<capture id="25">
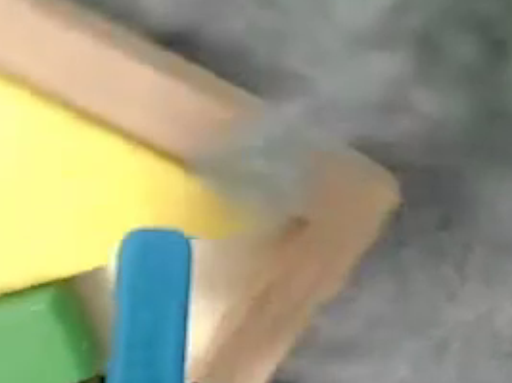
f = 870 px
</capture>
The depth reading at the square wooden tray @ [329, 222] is 12.8 cm.
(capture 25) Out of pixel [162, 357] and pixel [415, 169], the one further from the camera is pixel [415, 169].
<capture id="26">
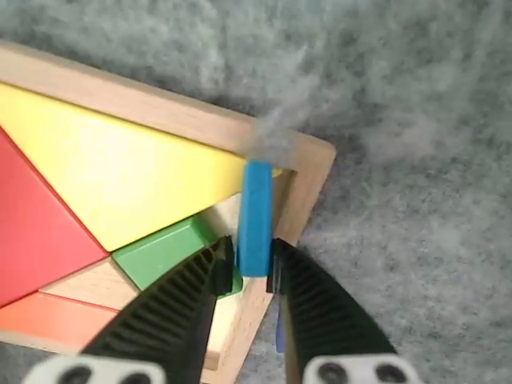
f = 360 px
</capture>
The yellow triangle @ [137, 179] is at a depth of 11.9 cm.
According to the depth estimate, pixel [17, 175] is 11.9 cm from the camera.
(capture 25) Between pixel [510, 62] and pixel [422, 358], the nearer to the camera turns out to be pixel [510, 62].
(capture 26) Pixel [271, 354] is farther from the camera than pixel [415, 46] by 6.2 cm.
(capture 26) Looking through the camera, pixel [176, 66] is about 11.2 cm away.
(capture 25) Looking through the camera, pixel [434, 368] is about 15.2 cm away.
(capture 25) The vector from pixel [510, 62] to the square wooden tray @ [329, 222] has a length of 3.3 cm.
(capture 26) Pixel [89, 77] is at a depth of 10.6 cm.
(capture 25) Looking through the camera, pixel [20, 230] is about 12.5 cm away.
